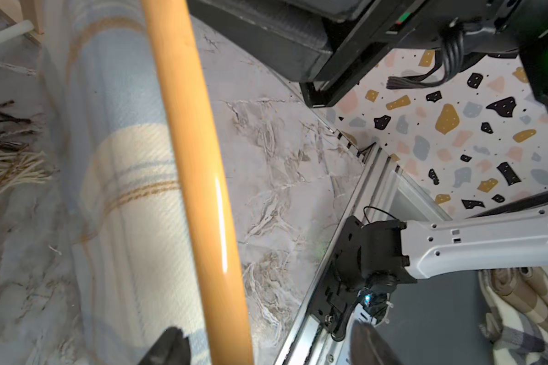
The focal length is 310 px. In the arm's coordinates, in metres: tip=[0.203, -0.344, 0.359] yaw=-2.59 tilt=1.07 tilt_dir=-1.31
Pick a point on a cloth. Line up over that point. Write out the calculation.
Cloth: at (104, 42)
Where the gripper would land: (135, 354)
Error right in the picture ≈ -0.078 m
Error up in the picture ≈ 0.133 m
Picture right, in the arm's axes = (cos(yaw), sin(yaw)) = (cos(-2.59), sin(-2.59)) = (-0.852, -0.524)
Picture up, in the arm's axes = (-sin(yaw), cos(yaw)) = (0.524, -0.852)
Move = error right · picture right + error up · picture up = -0.078 · (-0.852, -0.524) + 0.133 · (0.524, -0.852) = (0.136, -0.072) m
Target = tip + move = (0.203, -0.344) + (0.136, -0.072) = (0.339, -0.416) m
Distance to move = √(0.136² + (-0.072)²) = 0.154 m
Lined up already (within 0.02 m)? 0.154 ≥ 0.02, so no
